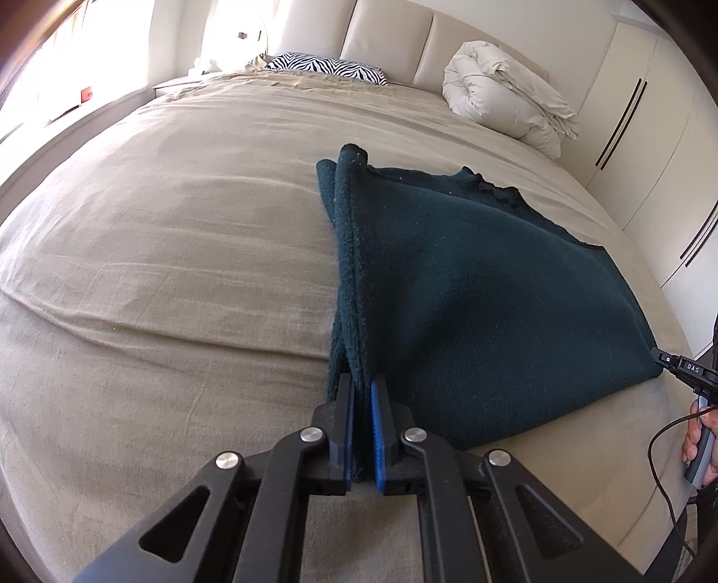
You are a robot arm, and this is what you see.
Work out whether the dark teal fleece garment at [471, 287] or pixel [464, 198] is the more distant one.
Pixel [464, 198], I'd say.

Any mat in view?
no

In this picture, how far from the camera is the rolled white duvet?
Depth: 803 mm.

